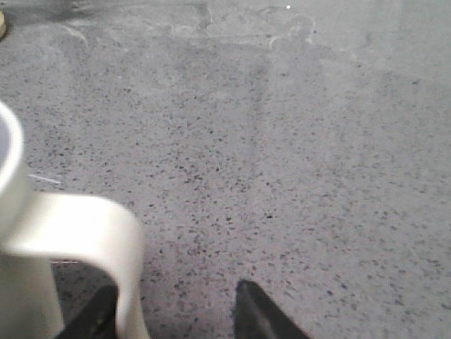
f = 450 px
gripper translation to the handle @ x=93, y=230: 0.8 inches to the left, 1.3 inches up, 0.6 inches back
